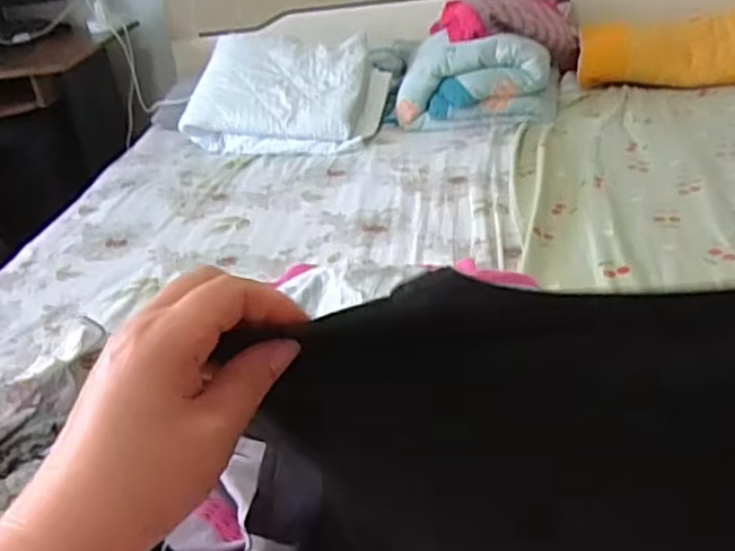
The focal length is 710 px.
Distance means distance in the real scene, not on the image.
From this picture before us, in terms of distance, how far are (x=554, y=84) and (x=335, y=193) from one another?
721 millimetres

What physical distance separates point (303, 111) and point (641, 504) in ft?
4.831

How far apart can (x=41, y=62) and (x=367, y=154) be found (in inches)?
39.09

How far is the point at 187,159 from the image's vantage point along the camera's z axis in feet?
5.902

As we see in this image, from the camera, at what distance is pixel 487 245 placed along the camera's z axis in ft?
3.936

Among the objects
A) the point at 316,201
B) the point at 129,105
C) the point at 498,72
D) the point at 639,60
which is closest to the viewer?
the point at 316,201

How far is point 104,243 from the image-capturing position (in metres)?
1.467

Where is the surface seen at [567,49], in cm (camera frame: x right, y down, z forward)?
(54.5, -61.8, 193.0)

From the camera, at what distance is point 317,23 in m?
2.076

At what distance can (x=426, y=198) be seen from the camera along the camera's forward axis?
141.1 cm

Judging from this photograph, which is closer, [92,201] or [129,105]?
[92,201]

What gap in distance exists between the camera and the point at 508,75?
65.55 inches

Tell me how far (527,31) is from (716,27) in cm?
52.3

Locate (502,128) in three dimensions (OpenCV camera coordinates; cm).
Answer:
(32.8, -35.7, 171.2)

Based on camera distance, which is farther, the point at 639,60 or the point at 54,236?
the point at 639,60

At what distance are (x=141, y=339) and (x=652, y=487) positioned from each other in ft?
1.088

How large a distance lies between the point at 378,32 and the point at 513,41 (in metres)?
0.624

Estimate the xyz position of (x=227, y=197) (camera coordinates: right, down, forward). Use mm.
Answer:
(-318, -178, 1605)

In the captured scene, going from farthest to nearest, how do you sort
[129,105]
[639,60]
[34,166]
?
[129,105] > [34,166] > [639,60]

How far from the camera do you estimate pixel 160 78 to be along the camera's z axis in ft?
7.854

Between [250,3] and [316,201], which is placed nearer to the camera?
[316,201]

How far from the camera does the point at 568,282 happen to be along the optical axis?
42.61 inches

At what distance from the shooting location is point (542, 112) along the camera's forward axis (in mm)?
1719
